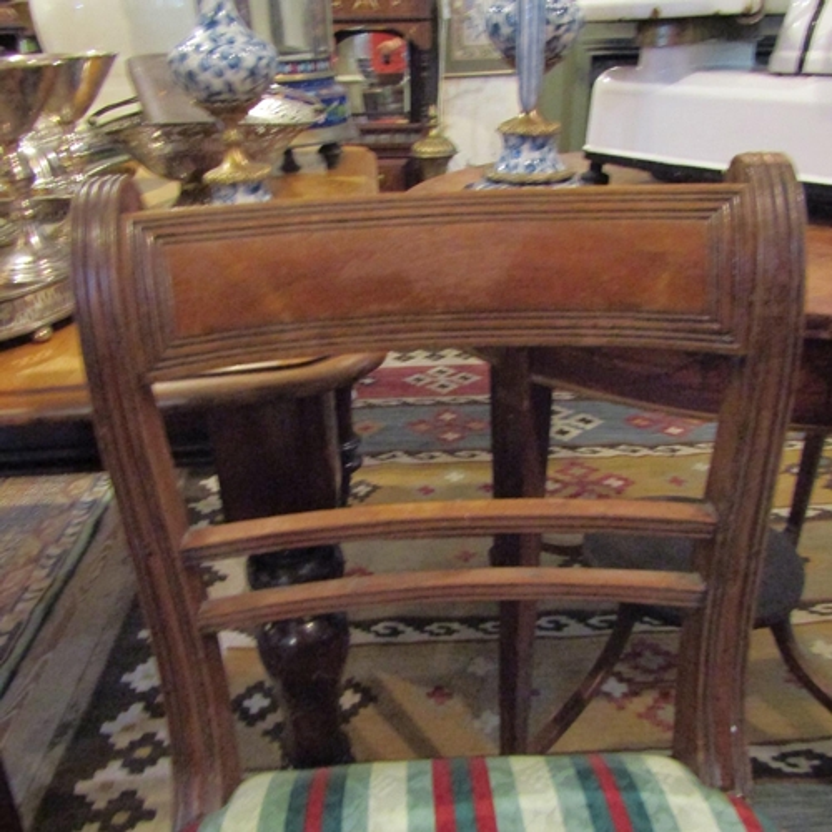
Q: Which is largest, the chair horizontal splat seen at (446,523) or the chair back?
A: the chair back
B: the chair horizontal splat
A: A: the chair back
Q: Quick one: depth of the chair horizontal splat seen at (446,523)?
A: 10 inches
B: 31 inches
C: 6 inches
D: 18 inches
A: B: 31 inches
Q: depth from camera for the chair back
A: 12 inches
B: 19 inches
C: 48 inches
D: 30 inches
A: D: 30 inches
